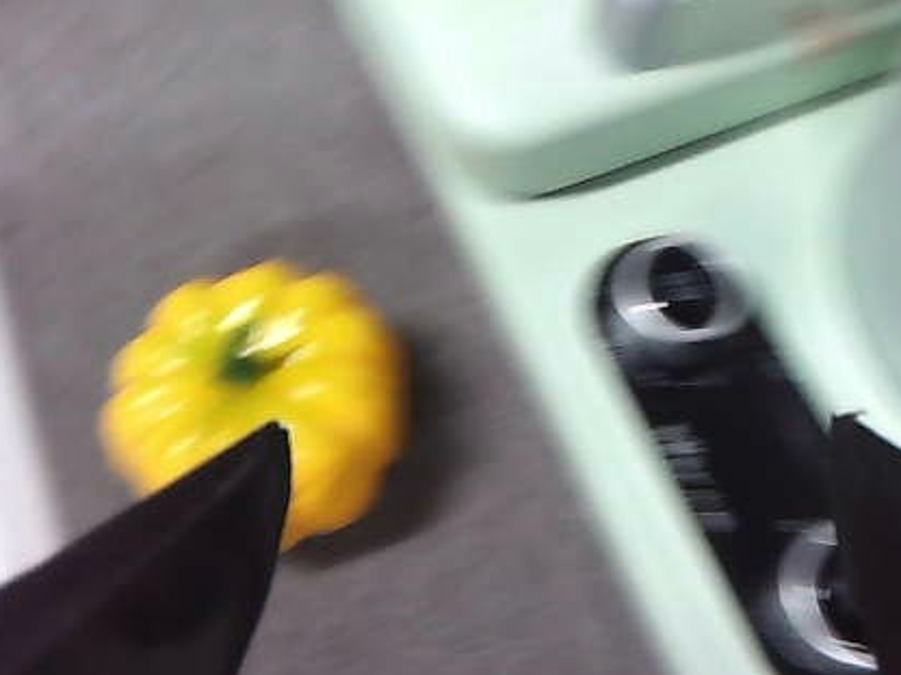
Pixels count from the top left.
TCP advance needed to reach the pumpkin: 13.1 centimetres
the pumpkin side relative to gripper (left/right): left
